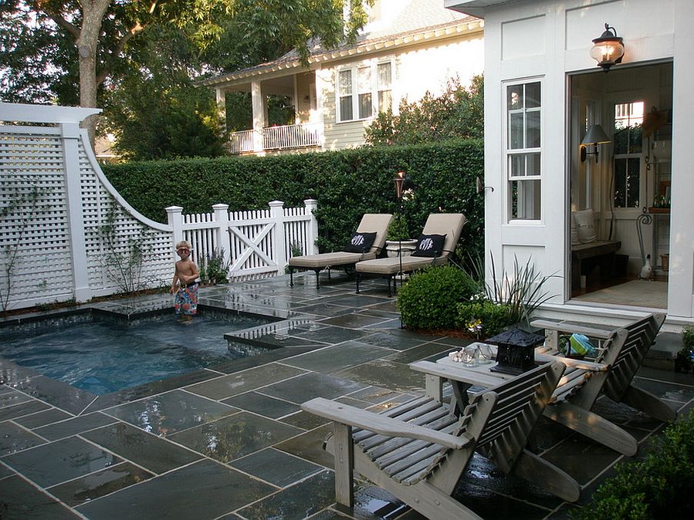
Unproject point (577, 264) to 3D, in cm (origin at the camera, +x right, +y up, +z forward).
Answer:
(290, -5, 822)

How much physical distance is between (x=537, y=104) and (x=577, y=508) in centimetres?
481

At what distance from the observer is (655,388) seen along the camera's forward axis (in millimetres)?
4888

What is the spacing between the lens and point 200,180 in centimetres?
1337

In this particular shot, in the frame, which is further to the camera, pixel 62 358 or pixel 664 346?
pixel 62 358

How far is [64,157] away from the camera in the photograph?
31.3 feet

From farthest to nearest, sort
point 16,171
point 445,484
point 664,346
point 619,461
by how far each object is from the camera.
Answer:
point 16,171 > point 664,346 > point 619,461 > point 445,484

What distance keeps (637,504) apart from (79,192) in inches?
354

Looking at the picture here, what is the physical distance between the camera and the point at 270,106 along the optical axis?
87.4 ft

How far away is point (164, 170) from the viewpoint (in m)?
13.3

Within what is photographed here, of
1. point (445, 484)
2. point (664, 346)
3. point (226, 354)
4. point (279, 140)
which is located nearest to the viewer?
point (445, 484)

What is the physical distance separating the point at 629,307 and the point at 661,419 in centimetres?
261

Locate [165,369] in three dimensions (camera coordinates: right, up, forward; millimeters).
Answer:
(-1810, -1090, 6499)

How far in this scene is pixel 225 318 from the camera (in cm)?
873

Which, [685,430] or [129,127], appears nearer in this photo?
[685,430]

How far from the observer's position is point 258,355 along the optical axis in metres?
6.22

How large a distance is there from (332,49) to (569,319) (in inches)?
522

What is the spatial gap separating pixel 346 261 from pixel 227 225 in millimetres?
2330

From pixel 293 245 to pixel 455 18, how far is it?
7.75 m

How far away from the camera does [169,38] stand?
22309 mm

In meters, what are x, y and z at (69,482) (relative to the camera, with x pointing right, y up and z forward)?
(-1.53, -1.22, 3.58)

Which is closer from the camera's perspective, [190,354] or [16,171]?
[190,354]

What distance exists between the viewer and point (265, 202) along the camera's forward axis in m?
13.3
